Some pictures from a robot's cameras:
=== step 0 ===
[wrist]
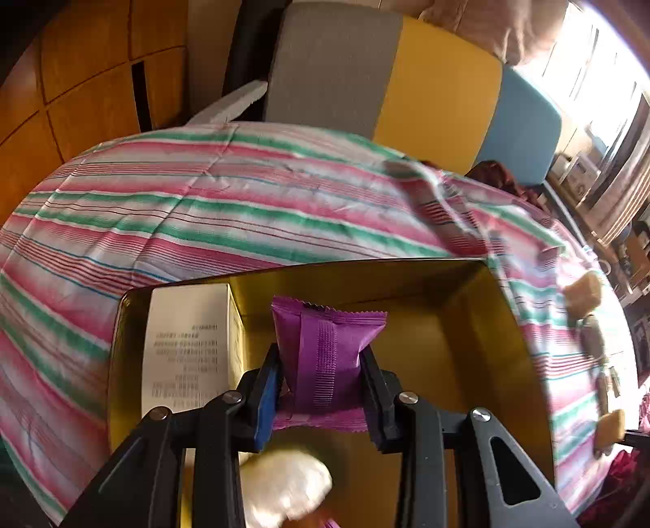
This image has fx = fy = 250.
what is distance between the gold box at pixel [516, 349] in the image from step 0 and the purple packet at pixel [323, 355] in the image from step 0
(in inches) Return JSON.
{"estimate_in": 6.2}
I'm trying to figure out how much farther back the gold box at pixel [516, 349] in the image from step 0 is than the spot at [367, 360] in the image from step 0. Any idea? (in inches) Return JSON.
{"estimate_in": 1.7}
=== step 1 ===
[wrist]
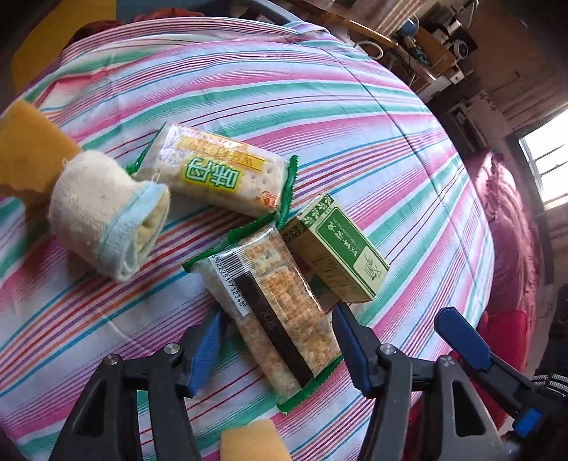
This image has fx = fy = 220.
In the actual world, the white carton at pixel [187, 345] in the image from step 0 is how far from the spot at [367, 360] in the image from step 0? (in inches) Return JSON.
{"estimate_in": 3.4}
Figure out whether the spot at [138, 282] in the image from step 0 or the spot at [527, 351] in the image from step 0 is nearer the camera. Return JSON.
{"estimate": "spot at [527, 351] in the image from step 0"}
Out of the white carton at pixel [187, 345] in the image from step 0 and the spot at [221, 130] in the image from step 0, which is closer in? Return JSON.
{"estimate": "white carton at pixel [187, 345] in the image from step 0"}
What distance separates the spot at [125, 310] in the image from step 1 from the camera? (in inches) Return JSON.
{"estimate_in": 4.0}
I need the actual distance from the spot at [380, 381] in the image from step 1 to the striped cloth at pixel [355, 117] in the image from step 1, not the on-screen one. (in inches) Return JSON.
{"estimate_in": 10.3}
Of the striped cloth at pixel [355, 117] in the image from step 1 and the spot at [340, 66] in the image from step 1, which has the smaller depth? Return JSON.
{"estimate": "striped cloth at pixel [355, 117] in the image from step 1"}
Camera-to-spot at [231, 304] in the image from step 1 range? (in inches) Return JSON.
{"estimate_in": 4.2}
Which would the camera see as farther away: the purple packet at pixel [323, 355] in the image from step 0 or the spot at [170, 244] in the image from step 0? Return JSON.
{"estimate": "spot at [170, 244] in the image from step 0"}
